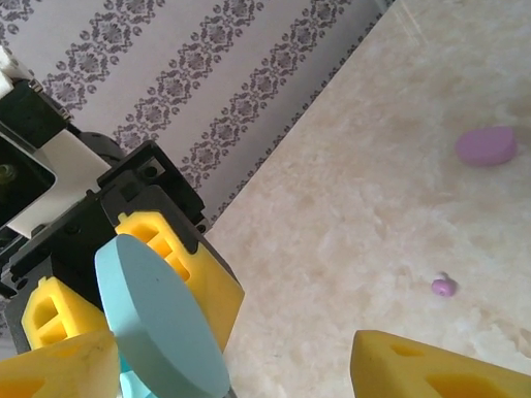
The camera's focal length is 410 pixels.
Operator: find the forward offset of the tiny pink-purple earbud from the fingertips along the tool axis
A: 265 mm B: 102 mm C: 164 mm
Robot: A
Operator: Lateral offset direction of the tiny pink-purple earbud relative to the TCP: left or right?
A: left B: right
Robot: B
